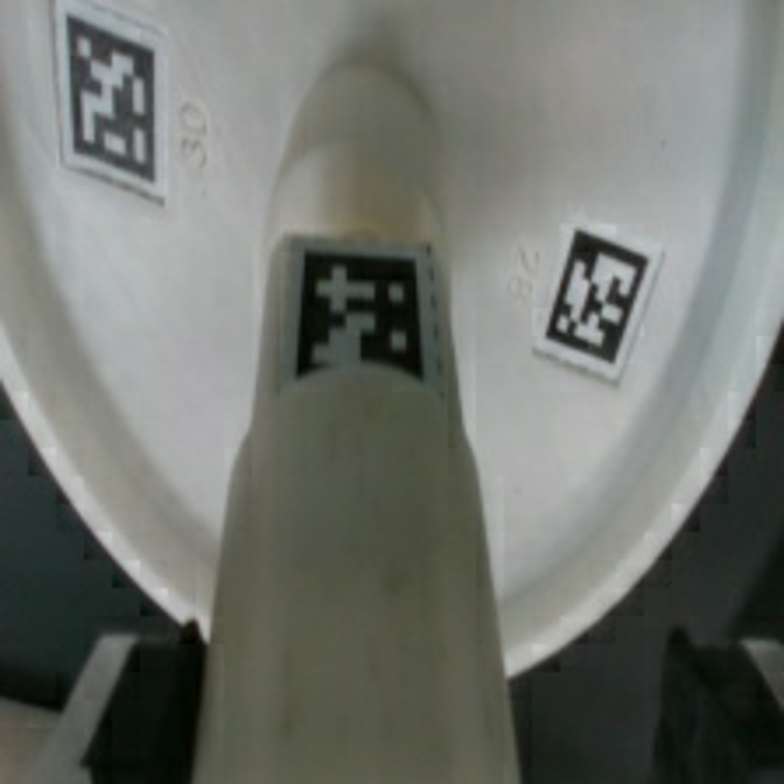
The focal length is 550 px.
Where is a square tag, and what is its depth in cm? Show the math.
Position in the image: (110, 68)
Endpoints: (62, 100), (163, 98)
Size in pixels = √((163 − 62)² + (100 − 98)²) = 101 px
Physical size ≈ 2.5 cm
Depth = focal length × physical size ÷ size in pixels = 550 × 2.5 ÷ 101 = 13.6 cm
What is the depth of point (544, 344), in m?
0.150
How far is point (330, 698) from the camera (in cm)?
6.3
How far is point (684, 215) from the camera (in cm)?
13.5
